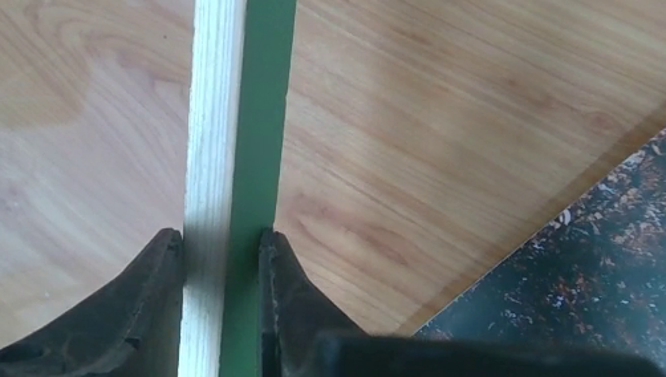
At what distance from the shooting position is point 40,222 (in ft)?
0.90

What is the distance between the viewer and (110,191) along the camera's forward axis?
25.5cm

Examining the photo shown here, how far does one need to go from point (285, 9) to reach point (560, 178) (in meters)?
0.12

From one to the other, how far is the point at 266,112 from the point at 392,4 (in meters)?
0.09

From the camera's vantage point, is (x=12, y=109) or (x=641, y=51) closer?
(x=641, y=51)

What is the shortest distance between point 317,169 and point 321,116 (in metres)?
0.02

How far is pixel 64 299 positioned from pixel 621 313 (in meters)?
0.24

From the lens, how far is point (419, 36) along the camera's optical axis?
200mm

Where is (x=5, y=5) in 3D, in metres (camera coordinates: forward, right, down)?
(0.246, -0.155, -0.087)

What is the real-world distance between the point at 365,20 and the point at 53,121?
0.510ft

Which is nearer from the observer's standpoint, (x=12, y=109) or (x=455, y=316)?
(x=455, y=316)

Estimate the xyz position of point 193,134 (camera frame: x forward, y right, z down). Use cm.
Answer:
(12.8, -3.3, -1.2)

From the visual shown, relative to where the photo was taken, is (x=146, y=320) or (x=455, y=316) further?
(x=455, y=316)

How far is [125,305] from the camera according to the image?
0.292ft

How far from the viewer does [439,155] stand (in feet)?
0.69

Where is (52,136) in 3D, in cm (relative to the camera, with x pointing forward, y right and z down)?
(25.7, -13.6, -2.5)

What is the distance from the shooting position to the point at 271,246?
0.416ft

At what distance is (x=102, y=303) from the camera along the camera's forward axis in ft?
0.29

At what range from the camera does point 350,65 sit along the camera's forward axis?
0.21 metres

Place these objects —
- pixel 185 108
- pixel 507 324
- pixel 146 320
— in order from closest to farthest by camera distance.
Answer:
pixel 146 320
pixel 507 324
pixel 185 108

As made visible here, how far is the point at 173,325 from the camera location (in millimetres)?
127

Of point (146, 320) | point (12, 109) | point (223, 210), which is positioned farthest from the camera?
point (12, 109)
